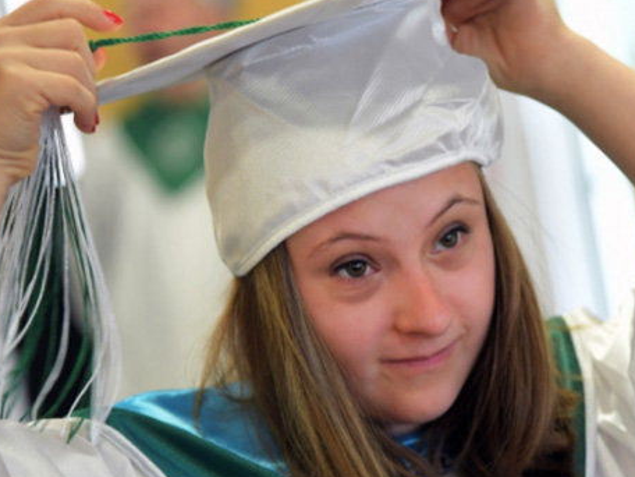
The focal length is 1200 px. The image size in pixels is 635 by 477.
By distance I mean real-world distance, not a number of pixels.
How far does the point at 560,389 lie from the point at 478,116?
0.38 meters

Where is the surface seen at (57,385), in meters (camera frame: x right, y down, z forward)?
(-0.28, 0.16, 1.29)

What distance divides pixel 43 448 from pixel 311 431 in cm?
28

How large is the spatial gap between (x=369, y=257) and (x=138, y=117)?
229 centimetres

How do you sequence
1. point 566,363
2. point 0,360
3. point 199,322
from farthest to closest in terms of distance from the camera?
point 199,322
point 566,363
point 0,360

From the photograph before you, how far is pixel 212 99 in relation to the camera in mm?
1321

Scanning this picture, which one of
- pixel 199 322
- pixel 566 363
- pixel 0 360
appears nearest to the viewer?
pixel 0 360

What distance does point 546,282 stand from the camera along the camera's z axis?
5.22ft

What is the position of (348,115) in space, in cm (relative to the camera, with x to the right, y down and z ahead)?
(3, -13, 123)

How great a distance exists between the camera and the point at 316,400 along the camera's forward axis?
129 cm

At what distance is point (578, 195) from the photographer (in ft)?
13.4

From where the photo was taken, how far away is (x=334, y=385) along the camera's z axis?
129cm

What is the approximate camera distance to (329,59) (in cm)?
124

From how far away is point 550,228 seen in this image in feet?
13.1

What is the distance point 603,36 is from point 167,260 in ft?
6.02

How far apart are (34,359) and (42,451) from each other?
5.3 inches

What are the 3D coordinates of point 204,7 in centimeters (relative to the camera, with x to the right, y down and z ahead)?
(-31, -63, 329)

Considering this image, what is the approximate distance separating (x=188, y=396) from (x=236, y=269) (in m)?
0.20

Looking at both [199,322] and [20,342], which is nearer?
[20,342]

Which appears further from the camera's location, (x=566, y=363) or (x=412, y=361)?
(x=566, y=363)

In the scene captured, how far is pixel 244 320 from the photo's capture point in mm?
1392

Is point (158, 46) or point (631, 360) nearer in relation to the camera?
point (631, 360)

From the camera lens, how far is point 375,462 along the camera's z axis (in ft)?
4.24
